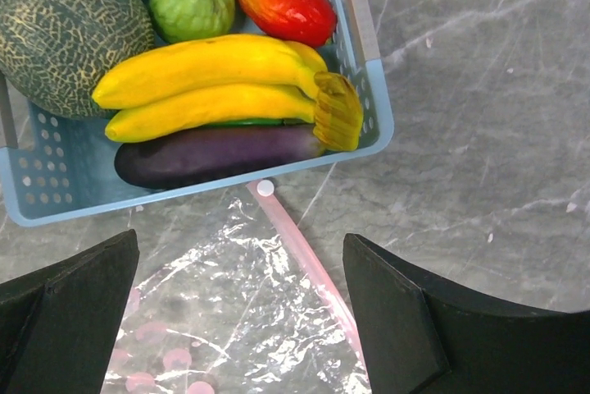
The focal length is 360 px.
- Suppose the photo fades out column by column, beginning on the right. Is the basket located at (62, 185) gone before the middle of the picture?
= no
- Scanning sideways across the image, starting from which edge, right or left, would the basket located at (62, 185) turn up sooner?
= left
